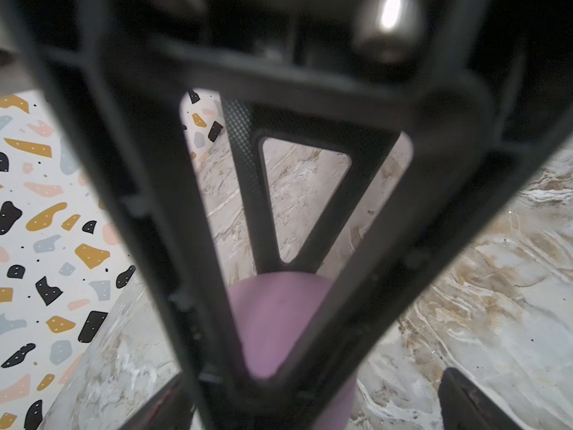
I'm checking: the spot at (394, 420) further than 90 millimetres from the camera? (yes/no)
yes

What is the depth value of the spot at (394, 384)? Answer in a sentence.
It's about 215 millimetres away.

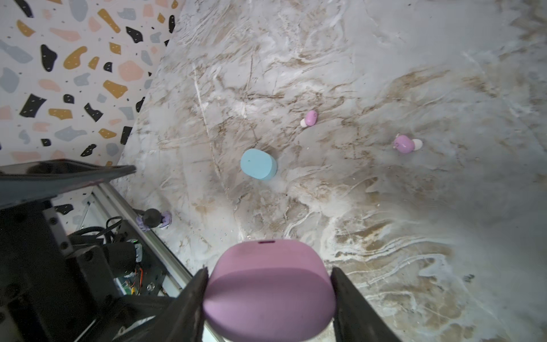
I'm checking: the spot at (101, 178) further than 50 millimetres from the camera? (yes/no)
yes

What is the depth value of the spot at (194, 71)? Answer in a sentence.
It's about 461 millimetres away.

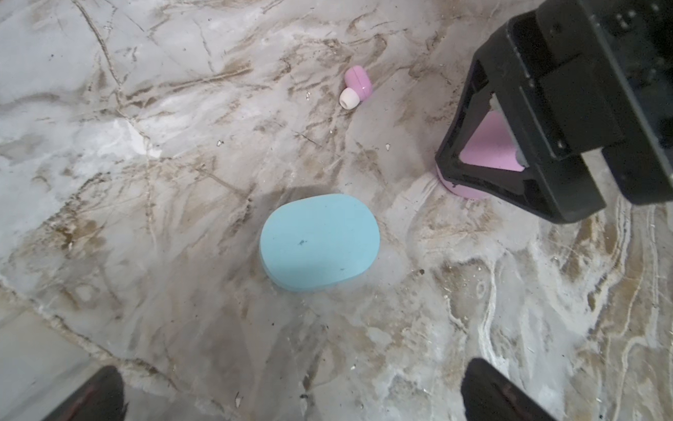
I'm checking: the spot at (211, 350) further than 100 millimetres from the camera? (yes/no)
yes

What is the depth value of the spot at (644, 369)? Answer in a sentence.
It's about 215 millimetres away.

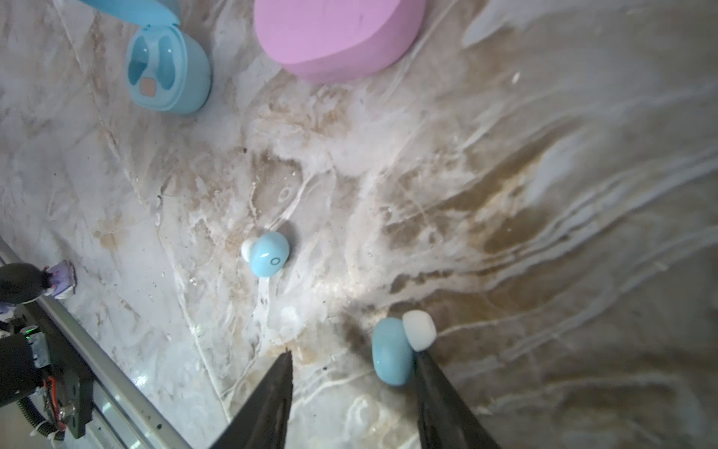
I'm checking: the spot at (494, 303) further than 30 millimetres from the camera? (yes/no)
yes

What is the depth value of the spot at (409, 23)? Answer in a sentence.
It's about 78 millimetres away.

